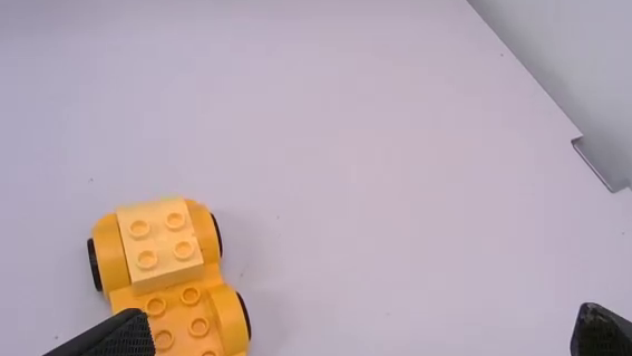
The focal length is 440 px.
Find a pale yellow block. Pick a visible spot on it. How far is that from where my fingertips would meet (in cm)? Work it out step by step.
Where the fingertips would meet: at (361, 330), depth ≈ 9.5 cm
Pale yellow block: at (159, 240), depth ≈ 20.4 cm
Forward = object depth - fingertip depth = 20.4 - 9.5 = 10.9 cm
Right of the fingertips ≈ -9.4 cm
Down from the fingertips ≈ -0.2 cm
Total distance = √(forward² + right² + down²) = √(10.9² + (-9.4)² + (-0.2)²) = 14.4 cm
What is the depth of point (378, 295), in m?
0.270
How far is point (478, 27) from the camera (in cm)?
50.9
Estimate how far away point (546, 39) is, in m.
0.493
